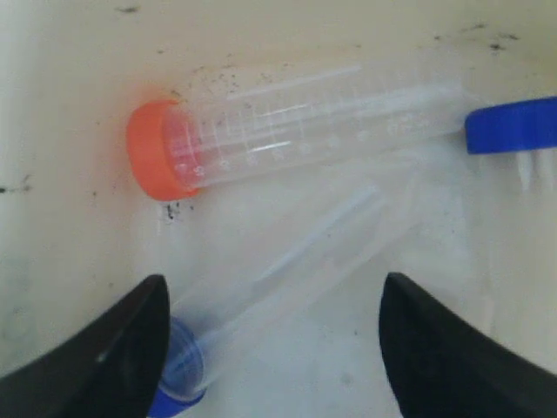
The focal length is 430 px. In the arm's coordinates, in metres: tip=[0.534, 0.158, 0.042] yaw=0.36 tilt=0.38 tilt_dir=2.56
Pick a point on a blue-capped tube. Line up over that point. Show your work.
Blue-capped tube: at (287, 262)
Where the gripper would land: (298, 271)
Offset right in the image ≈ -0.004 m
Offset up in the image ≈ 0.003 m
Image right, in the arm's axes = (cos(yaw), sin(yaw)) = (cos(0.36), sin(0.36)) = (0.936, 0.352)
Image up, in the arm's axes = (-sin(yaw), cos(yaw)) = (-0.352, 0.936)
Move = offset right × image right + offset up × image up = -0.004 × (0.936, 0.352) + 0.003 × (-0.352, 0.936) = (-0.005, 0.001) m
Target = tip + move = (0.534, 0.158) + (-0.005, 0.001) = (0.529, 0.159) m
Distance to move = √((-0.005)² + 0.001²) = 0.005 m
Already lined up (within 0.02 m)? 0.005 < 0.02, so yes
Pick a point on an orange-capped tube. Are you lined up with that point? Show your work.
Orange-capped tube: at (296, 131)
Where the gripper would land: (298, 271)
Offset right in the image ≈ -0.001 m
Offset up in the image ≈ 0.052 m
Image right, in the arm's axes = (cos(yaw), sin(yaw)) = (cos(0.36), sin(0.36)) = (0.936, 0.352)
Image up, in the arm's axes = (-sin(yaw), cos(yaw)) = (-0.352, 0.936)
Move = offset right × image right + offset up × image up = -0.001 × (0.936, 0.352) + 0.052 × (-0.352, 0.936) = (-0.019, 0.048) m
Target = tip + move = (0.534, 0.158) + (-0.019, 0.048) = (0.515, 0.206) m
Distance to move = √((-0.019)² + 0.048²) = 0.052 m
Lined up (within 0.02 m)? 0.052 ≥ 0.02, so no
